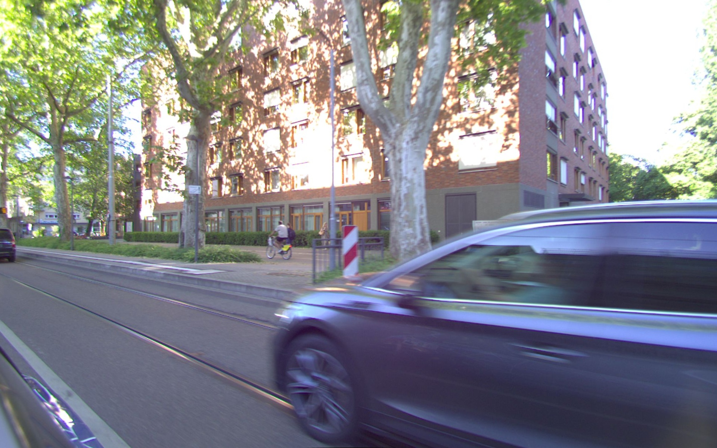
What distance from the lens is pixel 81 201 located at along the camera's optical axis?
5470 centimetres

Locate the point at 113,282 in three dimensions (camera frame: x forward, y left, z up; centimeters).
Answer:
(1142, 733, -176)

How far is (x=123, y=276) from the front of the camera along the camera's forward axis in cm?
1179

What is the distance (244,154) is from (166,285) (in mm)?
23904

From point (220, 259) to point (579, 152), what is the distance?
102 ft

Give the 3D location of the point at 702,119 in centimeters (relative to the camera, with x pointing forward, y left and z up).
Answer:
(5655, -5299, 1528)

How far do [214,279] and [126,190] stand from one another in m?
59.1

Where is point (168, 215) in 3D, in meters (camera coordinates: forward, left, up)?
(40.72, 20.19, 0.78)

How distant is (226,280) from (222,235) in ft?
77.2

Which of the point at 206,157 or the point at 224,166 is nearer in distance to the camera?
the point at 206,157

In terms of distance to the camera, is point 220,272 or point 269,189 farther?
point 269,189

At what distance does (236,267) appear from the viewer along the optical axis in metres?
12.9

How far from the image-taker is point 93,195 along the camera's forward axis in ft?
173

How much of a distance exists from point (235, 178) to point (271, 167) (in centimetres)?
485

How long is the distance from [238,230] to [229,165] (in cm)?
573

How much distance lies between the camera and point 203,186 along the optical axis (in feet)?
51.3

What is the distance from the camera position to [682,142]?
5933cm

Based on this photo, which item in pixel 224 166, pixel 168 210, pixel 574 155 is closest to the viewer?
pixel 574 155

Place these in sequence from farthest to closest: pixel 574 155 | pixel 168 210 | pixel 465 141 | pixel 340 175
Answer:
pixel 168 210 > pixel 574 155 > pixel 340 175 > pixel 465 141

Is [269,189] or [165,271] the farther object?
[269,189]

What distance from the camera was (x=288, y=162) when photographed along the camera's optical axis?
92.7ft

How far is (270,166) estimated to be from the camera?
29.6 metres

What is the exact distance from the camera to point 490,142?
1863 centimetres
